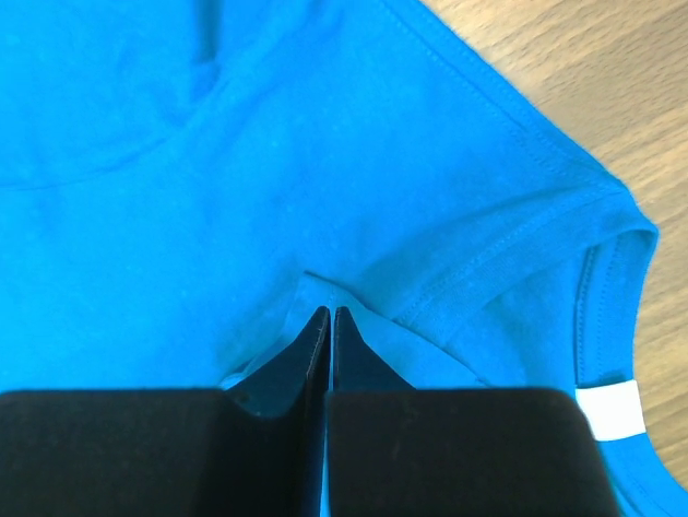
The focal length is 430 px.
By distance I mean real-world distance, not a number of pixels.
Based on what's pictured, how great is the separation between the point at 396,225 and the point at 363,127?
0.038 metres

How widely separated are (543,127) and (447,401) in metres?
0.149

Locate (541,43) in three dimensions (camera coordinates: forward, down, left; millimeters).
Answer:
(150, -76, -70)

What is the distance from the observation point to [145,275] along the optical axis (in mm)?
176

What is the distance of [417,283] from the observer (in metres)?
0.168

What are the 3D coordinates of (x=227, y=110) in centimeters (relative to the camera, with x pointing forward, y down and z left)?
(15.9, -5.5, 4.3)

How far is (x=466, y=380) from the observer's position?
0.579ft

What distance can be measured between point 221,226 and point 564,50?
0.142 metres

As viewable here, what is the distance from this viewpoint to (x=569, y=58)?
0.150 meters

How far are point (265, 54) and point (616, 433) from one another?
20.7cm

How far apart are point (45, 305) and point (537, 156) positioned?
0.683ft

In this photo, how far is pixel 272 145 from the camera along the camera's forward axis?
0.529ft

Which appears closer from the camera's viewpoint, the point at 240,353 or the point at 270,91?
the point at 270,91

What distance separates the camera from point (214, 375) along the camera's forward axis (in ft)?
0.605

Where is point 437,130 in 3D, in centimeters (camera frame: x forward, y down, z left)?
(15.6, -4.7, -3.4)

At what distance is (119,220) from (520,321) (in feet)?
0.538

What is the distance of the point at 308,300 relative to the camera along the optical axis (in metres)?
0.172

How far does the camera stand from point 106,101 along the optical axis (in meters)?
0.162

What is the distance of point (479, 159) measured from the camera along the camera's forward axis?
6.19 inches

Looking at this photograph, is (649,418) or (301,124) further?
(649,418)
